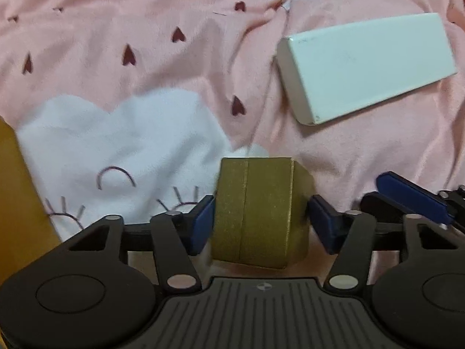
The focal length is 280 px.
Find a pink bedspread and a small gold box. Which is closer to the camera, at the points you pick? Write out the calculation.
Pink bedspread: pixel (133, 11), depth ≈ 18.8 cm
Small gold box: pixel (259, 214), depth ≈ 12.9 cm
Comparison: 12.9 < 18.8
Answer: small gold box
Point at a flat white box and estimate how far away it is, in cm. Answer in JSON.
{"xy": [366, 70], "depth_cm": 17.4}
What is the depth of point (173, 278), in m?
0.062
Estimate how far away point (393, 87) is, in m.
0.178
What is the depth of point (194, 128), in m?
0.177
